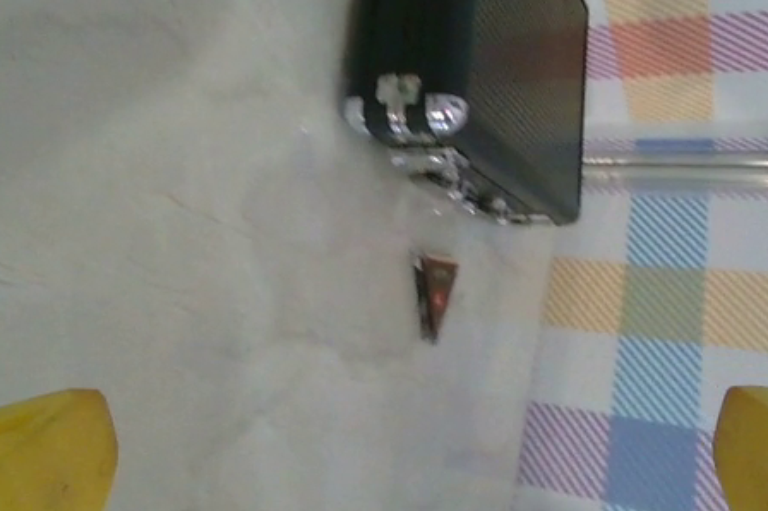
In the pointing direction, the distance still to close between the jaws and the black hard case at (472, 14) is 0.265 m.
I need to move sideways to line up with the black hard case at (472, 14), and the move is 0.032 m right.
